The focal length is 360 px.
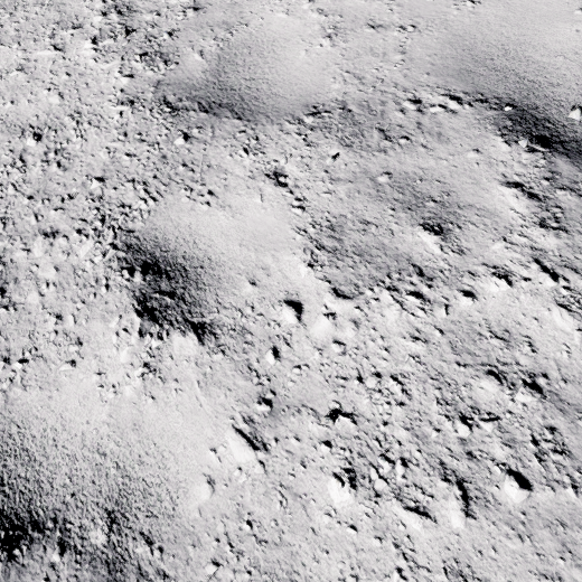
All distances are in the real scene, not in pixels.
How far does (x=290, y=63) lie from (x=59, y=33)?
71.6 inches

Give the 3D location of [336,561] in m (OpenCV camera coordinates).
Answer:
(0.14, 0.85, 1.14)

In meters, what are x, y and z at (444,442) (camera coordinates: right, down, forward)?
(0.52, 0.52, 1.26)

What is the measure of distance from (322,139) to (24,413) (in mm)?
1854

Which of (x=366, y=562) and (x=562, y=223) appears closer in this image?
(x=366, y=562)

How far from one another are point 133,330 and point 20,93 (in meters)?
2.02

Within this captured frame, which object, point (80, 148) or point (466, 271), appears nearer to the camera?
point (466, 271)

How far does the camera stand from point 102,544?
1.20 m

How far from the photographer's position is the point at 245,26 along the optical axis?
2.33m

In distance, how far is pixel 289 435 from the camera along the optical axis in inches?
51.3

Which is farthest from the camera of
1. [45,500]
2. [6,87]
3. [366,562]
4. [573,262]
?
[6,87]

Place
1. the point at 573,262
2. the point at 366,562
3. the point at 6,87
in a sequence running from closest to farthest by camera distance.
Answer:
the point at 366,562 < the point at 573,262 < the point at 6,87

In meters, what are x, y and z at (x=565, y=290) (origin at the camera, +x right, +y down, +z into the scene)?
(1.05, 0.00, 1.44)

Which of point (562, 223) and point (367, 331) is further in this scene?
point (562, 223)

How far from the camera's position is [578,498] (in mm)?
1166

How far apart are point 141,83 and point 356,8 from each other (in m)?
1.44

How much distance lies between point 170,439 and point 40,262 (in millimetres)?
1121

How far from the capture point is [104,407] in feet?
4.58

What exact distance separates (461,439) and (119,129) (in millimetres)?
2302

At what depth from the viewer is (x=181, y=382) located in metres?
1.41

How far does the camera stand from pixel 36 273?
5.53 feet

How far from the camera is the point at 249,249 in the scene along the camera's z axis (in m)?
1.64

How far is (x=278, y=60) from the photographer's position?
7.07 ft
